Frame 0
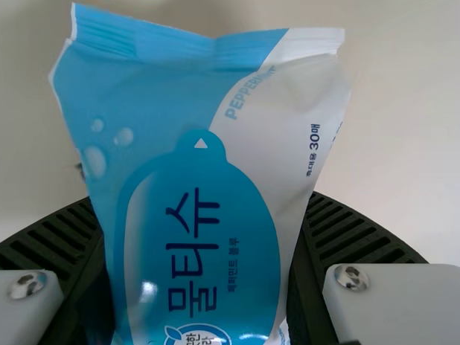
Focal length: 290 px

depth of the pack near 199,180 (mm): 76
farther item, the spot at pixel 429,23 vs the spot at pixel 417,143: spot at pixel 417,143
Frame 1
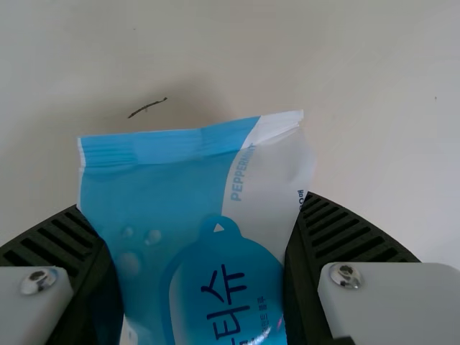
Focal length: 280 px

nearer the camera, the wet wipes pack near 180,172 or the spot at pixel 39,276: spot at pixel 39,276
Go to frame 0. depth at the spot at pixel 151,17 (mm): 109
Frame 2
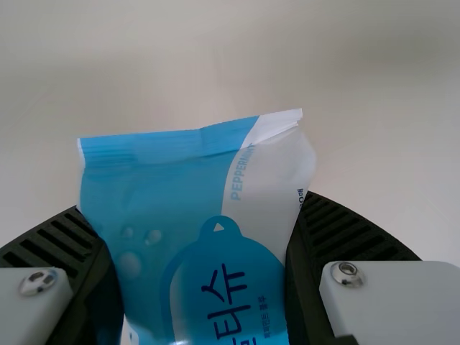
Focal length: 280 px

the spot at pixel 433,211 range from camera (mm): 305
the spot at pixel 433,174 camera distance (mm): 306
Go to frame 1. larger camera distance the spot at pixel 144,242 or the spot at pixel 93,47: spot at pixel 93,47
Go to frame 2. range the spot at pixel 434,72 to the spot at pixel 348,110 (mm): 109
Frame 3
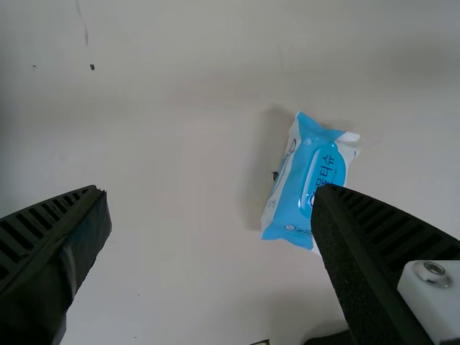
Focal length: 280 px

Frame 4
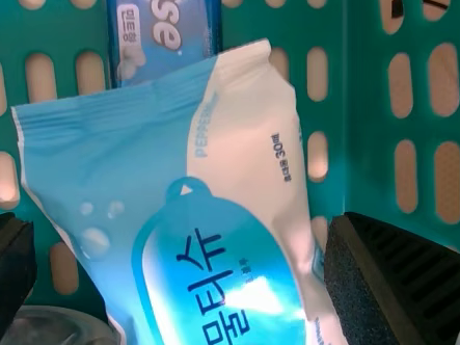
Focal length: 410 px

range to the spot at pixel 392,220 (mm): 158
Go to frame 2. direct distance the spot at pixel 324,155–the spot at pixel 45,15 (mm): 316
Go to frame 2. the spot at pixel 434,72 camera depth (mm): 307
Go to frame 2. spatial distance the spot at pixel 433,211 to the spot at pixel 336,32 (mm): 221
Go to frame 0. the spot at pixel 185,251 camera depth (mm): 79
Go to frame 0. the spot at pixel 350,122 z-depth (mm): 146
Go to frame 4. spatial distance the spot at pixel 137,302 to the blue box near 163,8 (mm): 94
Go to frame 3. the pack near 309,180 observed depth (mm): 289
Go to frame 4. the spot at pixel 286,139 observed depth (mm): 132
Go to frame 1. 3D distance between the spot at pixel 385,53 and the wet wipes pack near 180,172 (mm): 149
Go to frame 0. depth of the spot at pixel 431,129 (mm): 160
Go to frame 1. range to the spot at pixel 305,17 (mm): 155
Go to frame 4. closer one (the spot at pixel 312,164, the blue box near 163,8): blue box near 163,8
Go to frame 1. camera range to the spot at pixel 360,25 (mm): 161
